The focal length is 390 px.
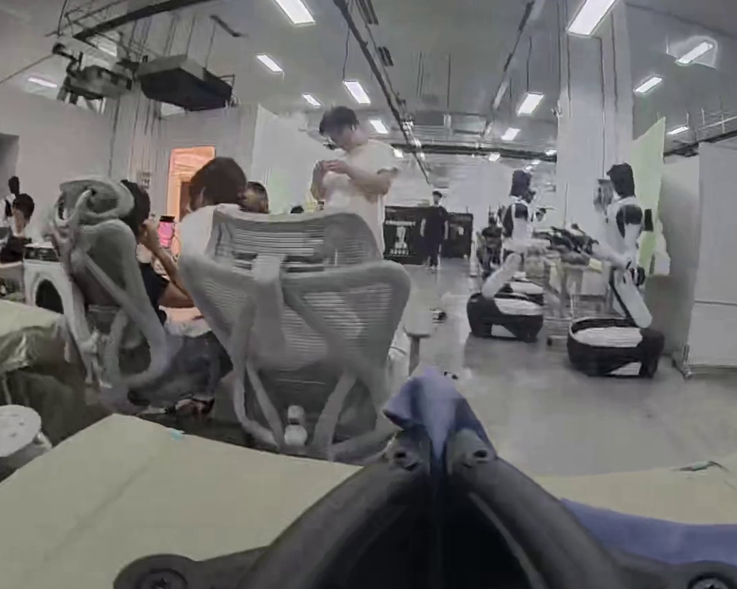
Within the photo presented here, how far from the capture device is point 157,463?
758 mm

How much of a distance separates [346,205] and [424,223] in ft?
18.02

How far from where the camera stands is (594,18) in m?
2.89

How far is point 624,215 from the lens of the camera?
2157mm

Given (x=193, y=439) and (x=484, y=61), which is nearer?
(x=193, y=439)

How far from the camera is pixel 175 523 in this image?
58.7cm

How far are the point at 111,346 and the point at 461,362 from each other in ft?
7.42

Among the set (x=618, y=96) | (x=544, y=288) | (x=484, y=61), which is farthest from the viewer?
(x=484, y=61)

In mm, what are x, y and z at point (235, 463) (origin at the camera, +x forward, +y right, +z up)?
(803, -307, -378)

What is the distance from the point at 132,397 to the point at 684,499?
165.7 centimetres

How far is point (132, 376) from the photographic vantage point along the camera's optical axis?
1176 millimetres

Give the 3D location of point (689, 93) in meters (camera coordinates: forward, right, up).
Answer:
(4.627, 5.619, 3.599)

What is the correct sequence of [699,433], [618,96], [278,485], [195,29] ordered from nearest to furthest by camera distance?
[278,485]
[699,433]
[618,96]
[195,29]

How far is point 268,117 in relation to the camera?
20.413 ft

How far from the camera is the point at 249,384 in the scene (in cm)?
94.5

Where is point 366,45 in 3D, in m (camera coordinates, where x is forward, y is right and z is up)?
(5.094, -0.152, 3.750)

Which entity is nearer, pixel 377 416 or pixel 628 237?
pixel 377 416

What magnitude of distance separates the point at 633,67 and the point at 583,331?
538.1cm

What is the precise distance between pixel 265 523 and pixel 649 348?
2.58m

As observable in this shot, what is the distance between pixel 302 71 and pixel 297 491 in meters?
7.90

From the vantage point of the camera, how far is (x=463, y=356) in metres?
2.90

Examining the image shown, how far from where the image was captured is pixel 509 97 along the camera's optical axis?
22.358 ft

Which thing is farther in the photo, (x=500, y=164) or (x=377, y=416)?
(x=500, y=164)
